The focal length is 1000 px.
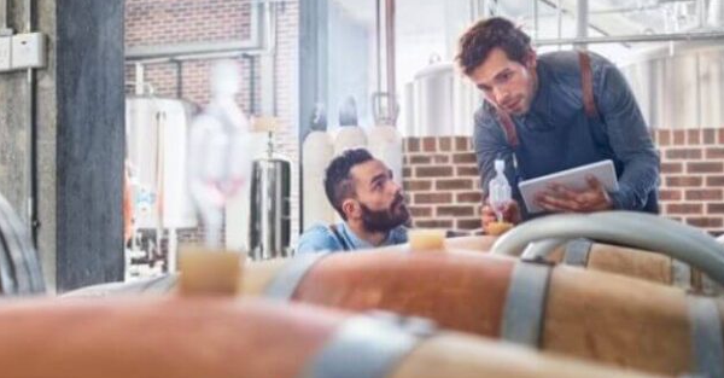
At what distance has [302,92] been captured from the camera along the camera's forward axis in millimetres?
6136

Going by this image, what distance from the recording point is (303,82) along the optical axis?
6.19 meters

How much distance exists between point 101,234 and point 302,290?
248cm

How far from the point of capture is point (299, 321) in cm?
84

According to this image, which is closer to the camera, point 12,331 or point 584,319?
point 12,331

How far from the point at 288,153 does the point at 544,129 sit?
346 inches

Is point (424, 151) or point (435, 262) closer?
point (435, 262)

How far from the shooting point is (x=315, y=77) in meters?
6.25

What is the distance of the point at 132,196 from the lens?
10.1 m

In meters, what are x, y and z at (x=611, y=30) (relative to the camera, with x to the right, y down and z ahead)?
(2.51, -1.59, 10.22)

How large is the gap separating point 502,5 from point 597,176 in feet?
31.2

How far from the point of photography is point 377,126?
250 inches

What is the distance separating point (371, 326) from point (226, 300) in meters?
0.16

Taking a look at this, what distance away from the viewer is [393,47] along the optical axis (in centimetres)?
717

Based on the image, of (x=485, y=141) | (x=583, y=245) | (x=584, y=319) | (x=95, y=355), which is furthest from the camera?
(x=485, y=141)

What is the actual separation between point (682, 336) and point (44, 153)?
2770 mm

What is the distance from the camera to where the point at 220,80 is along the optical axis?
12.7m

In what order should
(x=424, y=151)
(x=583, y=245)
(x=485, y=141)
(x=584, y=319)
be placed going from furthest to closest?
(x=424, y=151) > (x=485, y=141) > (x=583, y=245) > (x=584, y=319)

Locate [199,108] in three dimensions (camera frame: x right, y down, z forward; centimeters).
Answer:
(-205, -102, 1261)

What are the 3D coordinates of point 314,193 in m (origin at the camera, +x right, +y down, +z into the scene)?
(-0.28, 0.03, 5.96)

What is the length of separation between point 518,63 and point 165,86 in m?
10.2

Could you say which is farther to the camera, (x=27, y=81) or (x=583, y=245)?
(x=27, y=81)

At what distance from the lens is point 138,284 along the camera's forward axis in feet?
6.90
